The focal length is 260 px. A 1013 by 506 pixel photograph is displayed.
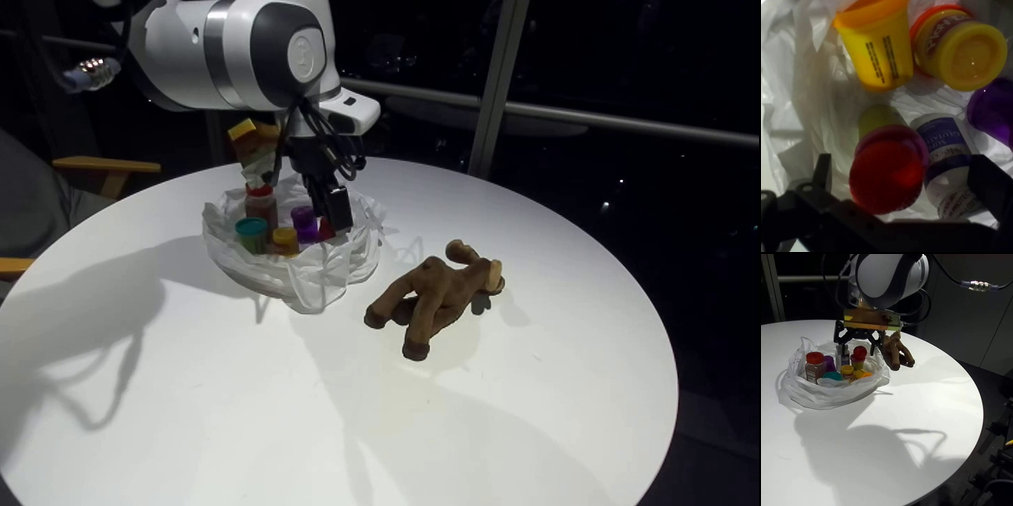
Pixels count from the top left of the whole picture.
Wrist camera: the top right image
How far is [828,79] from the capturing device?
0.194 metres

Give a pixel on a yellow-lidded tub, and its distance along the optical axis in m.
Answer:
[964,52], 0.152 m

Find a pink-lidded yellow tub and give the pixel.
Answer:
(879, 117)

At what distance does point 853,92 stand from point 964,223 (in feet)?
0.438

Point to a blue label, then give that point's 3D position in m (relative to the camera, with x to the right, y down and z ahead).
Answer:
(942,140), at (0.038, 0.010, 0.186)

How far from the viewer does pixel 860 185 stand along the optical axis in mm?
149

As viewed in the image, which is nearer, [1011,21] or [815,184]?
[815,184]

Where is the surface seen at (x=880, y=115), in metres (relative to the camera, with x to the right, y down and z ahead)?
(-0.005, -0.007, 0.191)

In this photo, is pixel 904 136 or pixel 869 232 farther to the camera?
pixel 904 136

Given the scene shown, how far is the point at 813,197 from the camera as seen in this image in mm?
104

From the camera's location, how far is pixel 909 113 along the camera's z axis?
221 millimetres

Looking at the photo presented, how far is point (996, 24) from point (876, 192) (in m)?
0.148

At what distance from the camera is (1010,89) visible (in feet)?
0.680

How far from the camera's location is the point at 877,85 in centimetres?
17.3

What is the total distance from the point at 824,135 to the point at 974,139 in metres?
0.136

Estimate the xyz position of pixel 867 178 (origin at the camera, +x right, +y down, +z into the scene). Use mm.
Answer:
(-11, 30, 148)

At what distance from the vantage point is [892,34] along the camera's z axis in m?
0.151

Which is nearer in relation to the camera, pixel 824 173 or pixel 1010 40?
pixel 824 173

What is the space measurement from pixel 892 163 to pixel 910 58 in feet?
0.230

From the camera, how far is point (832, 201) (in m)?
0.104
